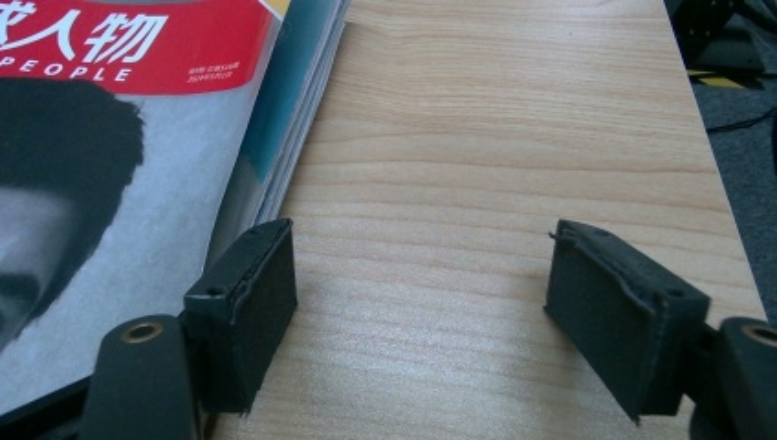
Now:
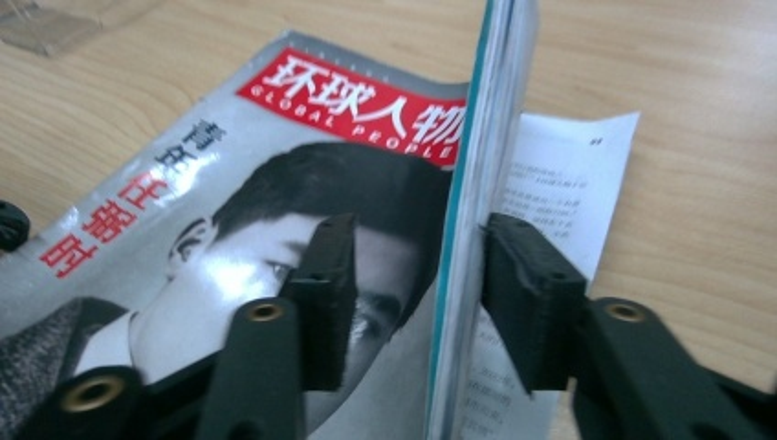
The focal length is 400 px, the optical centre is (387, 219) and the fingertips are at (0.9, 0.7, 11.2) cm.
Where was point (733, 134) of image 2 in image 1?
out of view
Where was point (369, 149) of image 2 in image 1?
[20, 81]
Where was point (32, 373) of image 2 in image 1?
out of view
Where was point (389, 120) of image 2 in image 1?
[53, 41]
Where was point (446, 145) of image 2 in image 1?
[124, 65]
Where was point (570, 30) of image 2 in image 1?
out of view
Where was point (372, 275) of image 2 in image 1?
[3, 247]
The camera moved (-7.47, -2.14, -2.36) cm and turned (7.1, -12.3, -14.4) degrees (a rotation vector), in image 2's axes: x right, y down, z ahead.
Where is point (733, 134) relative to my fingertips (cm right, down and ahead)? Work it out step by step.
In image 1: out of view, so can't triangulate
Estimated depth ~ 19.4 cm
Right of the camera ~ 17.0 cm
Down from the camera ~ -4.2 cm
Offset = (right, down, depth) - fingertips = (17.0, -4.2, 19.4) - (0.9, 0.7, 11.2) = (16.1, -4.9, 8.2) cm
Between the fingers? no
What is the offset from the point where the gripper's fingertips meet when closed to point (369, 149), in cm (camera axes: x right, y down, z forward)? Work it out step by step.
In image 1: (20, 81)
Lens distortion: small
Without the rotation = (20, 81) rotated by (-7.1, 12.3, 14.4) degrees = (194, 88)
Disparity in x = 194 - 369 = -175 px
Pixels from centre = 194 - 387 = -193 px
Depth = (focal length * move right - pixels from centre * move ahead) / disparity = (400 * (-7.47) - (-193) * (-2.36)) / (-175) = (-2988 - 455.48) / (-175) = -3443.48 / (-175) = 19.7 cm
Right of the camera = (x - centre x) * depth / focal length = (369 - 387) * 19.7 / 400 = -0.9 cm
Down from the camera = (y - centre y) * depth / focal length = (149 - 219) * 19.7 / 400 = -3.4 cm
Offset = (right, down, depth) - fingertips = (-0.9, -3.4, 19.7) - (0.9, 0.7, 11.2) = (-1.8, -4.1, 8.5) cm
Between the fingers? no
